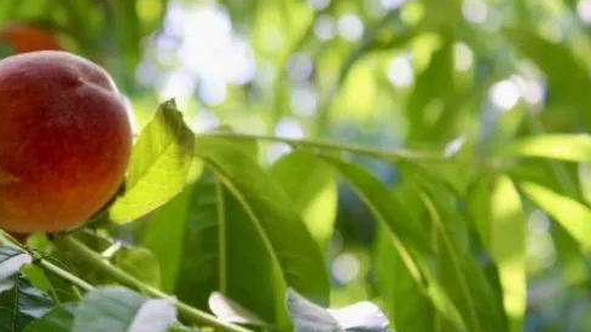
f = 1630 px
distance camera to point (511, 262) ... 79.0 cm
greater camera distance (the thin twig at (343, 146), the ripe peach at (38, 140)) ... the thin twig
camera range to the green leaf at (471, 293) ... 71.7 cm
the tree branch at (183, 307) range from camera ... 56.9 cm
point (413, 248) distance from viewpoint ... 71.2 cm
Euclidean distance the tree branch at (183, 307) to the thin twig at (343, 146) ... 17.6 cm
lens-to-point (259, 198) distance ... 71.4 cm
